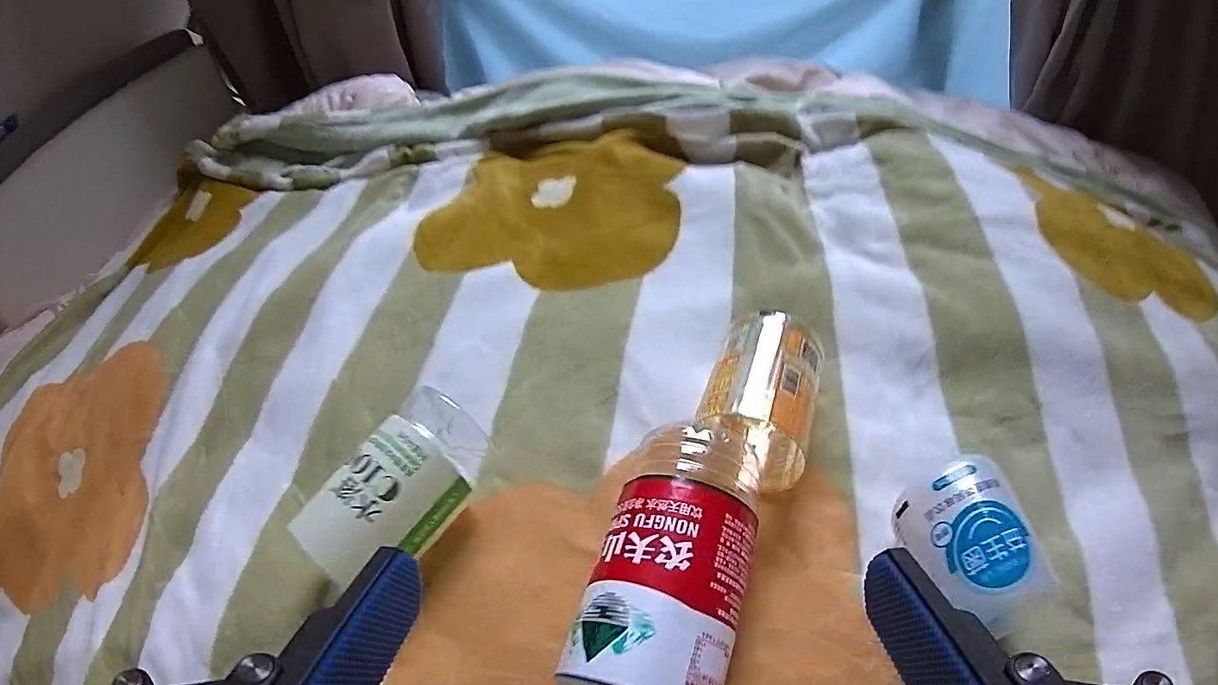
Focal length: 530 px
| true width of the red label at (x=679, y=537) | 5.7 cm. |
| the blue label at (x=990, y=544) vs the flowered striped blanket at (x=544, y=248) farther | The flowered striped blanket. |
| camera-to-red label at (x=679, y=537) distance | 19.1 cm. |
